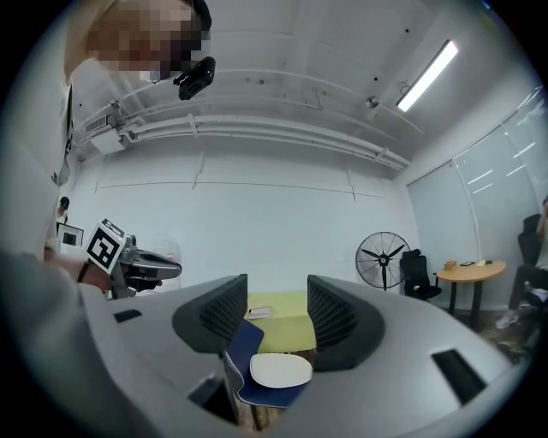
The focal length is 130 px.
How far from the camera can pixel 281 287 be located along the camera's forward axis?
58.46 inches

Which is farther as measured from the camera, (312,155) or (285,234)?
(312,155)

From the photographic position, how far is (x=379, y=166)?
94.52 inches

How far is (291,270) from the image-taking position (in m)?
1.558

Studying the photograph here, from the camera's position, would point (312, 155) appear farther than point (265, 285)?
Yes

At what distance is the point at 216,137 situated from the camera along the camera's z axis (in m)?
2.039

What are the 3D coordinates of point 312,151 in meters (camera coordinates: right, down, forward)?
(0.656, -1.171, 2.192)

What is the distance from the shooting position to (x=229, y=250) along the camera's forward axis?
1538 mm

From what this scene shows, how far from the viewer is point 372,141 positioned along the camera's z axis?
2161 mm

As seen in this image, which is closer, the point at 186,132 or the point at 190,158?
the point at 186,132

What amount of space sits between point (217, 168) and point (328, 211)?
5.978ft

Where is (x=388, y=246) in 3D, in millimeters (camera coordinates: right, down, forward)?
(1584, 446, 1467)

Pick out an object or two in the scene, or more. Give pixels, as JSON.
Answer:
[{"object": "cushion", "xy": [280, 371]}]

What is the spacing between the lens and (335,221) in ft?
6.007

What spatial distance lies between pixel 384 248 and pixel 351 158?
1822 millimetres

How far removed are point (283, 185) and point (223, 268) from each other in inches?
55.74

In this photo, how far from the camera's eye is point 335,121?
6.165ft

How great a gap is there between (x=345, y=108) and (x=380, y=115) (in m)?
0.812
